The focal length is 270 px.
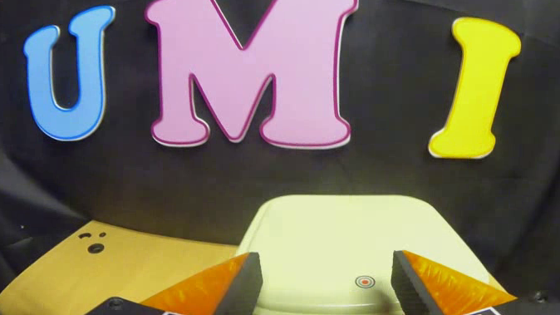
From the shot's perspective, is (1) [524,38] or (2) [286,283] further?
(1) [524,38]

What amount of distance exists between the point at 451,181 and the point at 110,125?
2.319 ft

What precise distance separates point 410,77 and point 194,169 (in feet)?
1.405

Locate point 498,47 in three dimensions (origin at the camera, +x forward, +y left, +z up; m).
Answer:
(0.318, -0.380, 0.223)

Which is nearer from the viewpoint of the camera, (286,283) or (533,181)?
(286,283)

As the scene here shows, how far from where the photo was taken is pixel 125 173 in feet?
1.720

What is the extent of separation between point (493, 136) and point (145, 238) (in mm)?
906

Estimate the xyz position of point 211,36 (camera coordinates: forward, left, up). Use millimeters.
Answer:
(376, 116, 214)

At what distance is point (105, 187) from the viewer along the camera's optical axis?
56.3 centimetres

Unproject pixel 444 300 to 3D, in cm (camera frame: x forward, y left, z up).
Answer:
(7.9, -6.3, -6.8)

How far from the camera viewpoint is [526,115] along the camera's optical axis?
0.366 m

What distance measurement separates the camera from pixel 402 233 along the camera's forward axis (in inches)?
9.06

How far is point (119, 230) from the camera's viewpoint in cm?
68.9

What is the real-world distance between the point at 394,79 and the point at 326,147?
0.563 ft

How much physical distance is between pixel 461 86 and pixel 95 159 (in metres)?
0.774

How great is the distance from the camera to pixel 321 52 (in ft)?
1.230

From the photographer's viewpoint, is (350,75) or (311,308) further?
(350,75)

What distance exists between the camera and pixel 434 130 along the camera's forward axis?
1.355ft

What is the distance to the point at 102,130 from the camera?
0.470 m

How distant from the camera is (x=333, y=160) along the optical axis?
460 mm

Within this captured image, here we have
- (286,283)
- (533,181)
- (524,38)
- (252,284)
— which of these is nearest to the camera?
(252,284)

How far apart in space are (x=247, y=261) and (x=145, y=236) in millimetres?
680

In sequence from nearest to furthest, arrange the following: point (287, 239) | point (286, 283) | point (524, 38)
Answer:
point (286, 283) → point (287, 239) → point (524, 38)
